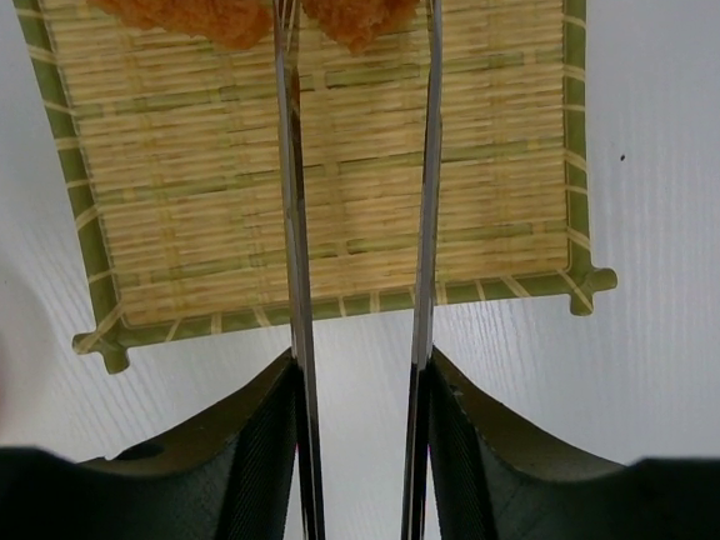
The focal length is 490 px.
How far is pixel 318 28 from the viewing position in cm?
19.2

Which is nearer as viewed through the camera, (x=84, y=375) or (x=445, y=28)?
(x=445, y=28)

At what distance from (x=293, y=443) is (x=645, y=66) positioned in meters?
0.20

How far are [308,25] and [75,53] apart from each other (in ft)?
0.29

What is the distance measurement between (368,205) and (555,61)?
9.4cm

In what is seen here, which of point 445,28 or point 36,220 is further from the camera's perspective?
point 36,220

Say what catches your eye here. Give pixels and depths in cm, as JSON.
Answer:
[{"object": "woven mat", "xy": [174, 220], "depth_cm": 20.6}]

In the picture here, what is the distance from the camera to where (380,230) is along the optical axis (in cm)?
21.2

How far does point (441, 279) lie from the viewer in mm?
214

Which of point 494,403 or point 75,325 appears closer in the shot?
point 494,403

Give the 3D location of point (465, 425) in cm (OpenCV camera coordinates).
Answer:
(1.9, 2.7, 8.5)

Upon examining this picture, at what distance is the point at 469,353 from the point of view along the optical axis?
0.24m

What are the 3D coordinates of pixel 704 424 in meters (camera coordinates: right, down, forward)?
(0.184, 0.082, 0.251)

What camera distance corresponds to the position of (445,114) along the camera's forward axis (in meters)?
0.20

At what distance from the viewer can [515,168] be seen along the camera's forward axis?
0.20 meters

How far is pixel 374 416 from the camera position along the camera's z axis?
245 mm

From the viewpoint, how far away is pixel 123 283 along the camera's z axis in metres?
0.20

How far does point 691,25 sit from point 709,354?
0.15 meters
